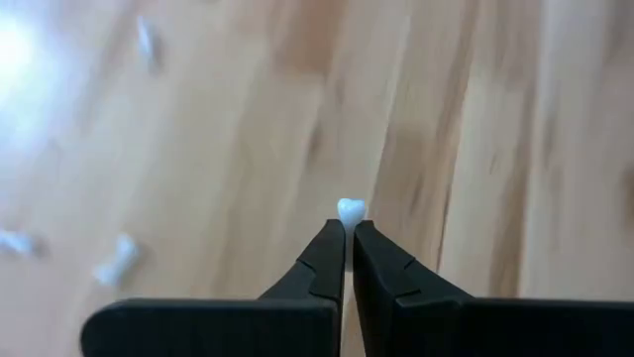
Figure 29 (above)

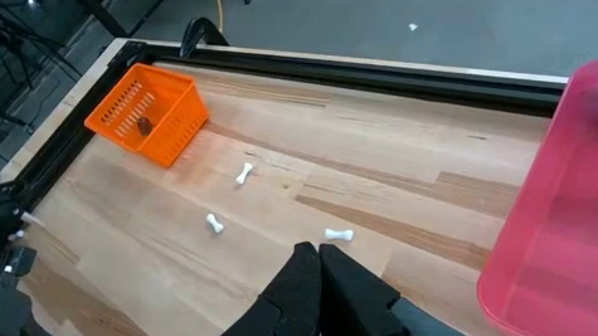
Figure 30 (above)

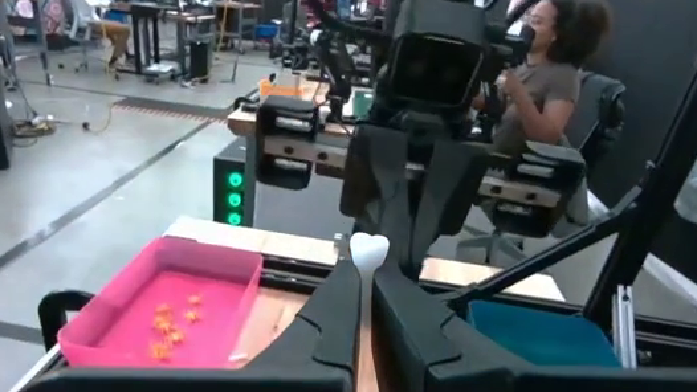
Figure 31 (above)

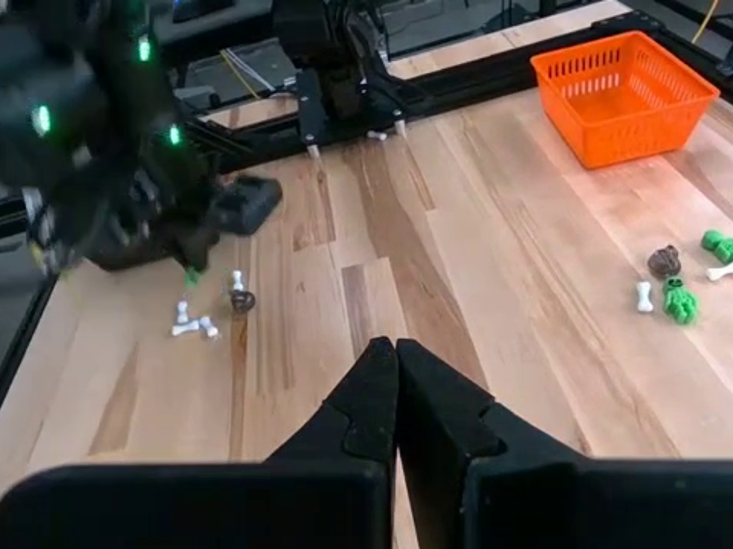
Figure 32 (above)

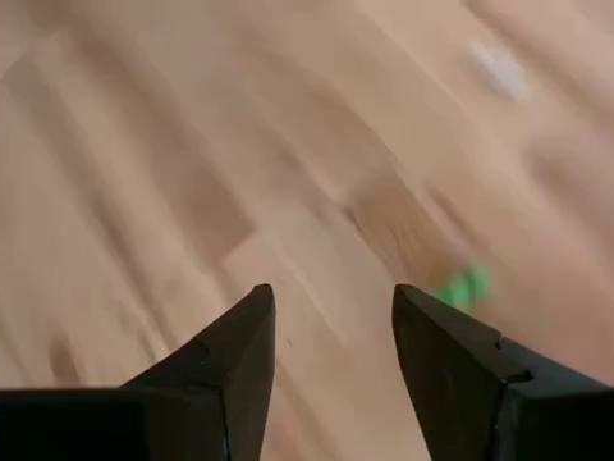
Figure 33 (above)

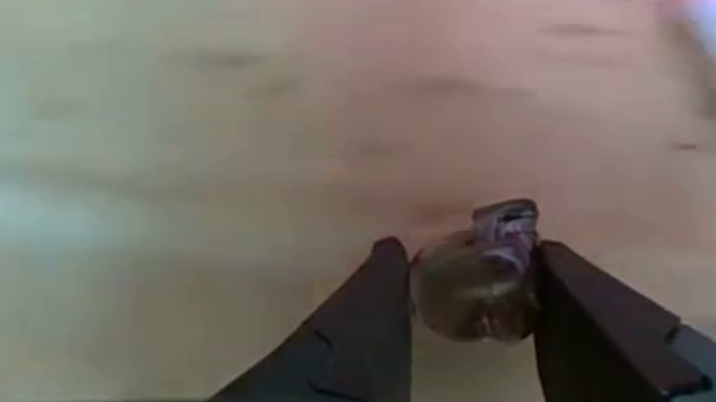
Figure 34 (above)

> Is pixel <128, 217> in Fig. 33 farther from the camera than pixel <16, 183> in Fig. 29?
Yes.
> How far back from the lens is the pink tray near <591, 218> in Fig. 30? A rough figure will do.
28 cm.
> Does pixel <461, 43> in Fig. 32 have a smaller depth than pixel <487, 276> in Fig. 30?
No.
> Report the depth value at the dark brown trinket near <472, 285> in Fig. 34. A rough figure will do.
10 cm.
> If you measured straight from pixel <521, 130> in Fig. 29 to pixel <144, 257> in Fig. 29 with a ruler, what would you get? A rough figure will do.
23 cm.
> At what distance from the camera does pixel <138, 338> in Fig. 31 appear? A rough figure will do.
57 cm.
